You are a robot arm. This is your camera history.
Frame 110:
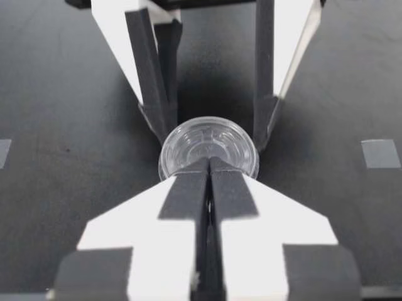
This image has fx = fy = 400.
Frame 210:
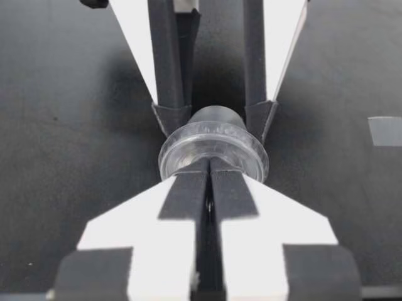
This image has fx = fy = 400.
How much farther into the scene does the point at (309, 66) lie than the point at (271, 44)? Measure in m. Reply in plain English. Along the optical axis, the point at (309, 66) lies beyond the point at (271, 44) by 0.08 metres.
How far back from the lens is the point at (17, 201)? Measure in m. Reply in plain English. Seen from the camera, the point at (17, 201) lies at a depth of 0.18 metres.
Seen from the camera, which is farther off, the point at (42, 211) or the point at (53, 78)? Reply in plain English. In terms of distance to the camera, between the point at (42, 211) and the point at (53, 78) the larger belongs to the point at (53, 78).
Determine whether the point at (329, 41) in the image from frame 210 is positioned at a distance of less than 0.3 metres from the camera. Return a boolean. true
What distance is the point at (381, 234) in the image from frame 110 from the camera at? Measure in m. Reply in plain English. The estimated depth of the point at (381, 234) in the image from frame 110 from the camera is 0.19 metres.
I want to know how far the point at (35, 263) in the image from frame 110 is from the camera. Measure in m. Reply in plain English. Looking through the camera, the point at (35, 263) in the image from frame 110 is about 0.19 metres away.
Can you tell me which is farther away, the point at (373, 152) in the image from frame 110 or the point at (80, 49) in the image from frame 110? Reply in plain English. Between the point at (373, 152) in the image from frame 110 and the point at (80, 49) in the image from frame 110, the greater distance from the camera belongs to the point at (80, 49) in the image from frame 110.
